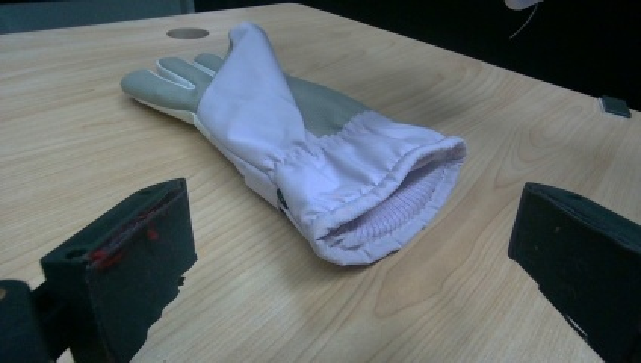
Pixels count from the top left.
Would the spot at <145, 82> be farther from the viewpoint than the spot at <505, 306>?
Options: No | Yes
Yes

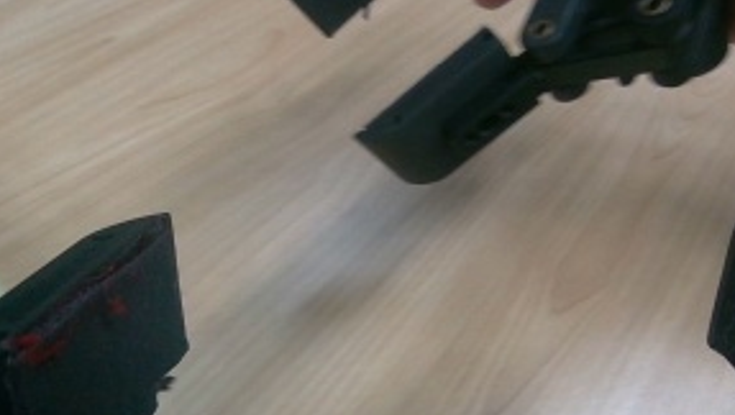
Would the spot at <464, 411> be farther from the viewpoint than the spot at <88, 190>?
Options: No | Yes
No

